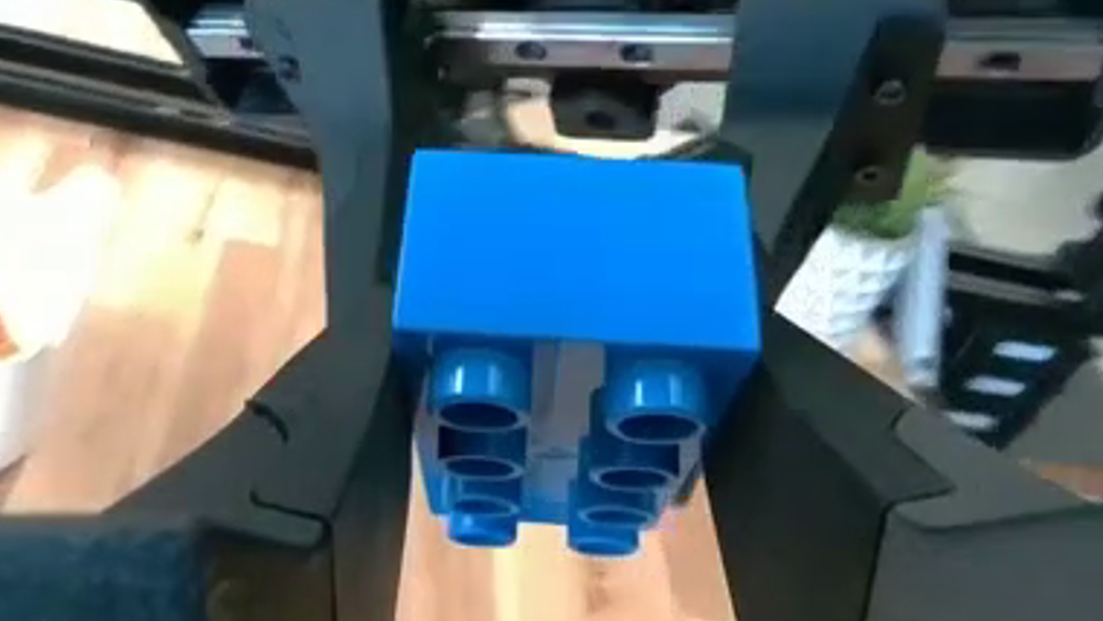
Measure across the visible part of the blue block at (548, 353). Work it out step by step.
Real size ≈ 3.2 cm
Endpoints: (395, 345), (752, 364)
Size in pixels = √((752 − 395)² + (364 − 345)²) = 358 px
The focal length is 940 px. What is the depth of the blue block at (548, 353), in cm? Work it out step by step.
Depth = focal length × real size / size in pixels = 940 × 3.2 / 358 = 8.4 cm
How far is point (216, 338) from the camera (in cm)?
51.7
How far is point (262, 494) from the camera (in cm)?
6.2
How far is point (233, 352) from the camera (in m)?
0.512
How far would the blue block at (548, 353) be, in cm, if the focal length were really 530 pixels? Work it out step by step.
Depth = focal length × real size / size in pixels = 530 × 3.2 / 358 = 4.7 cm
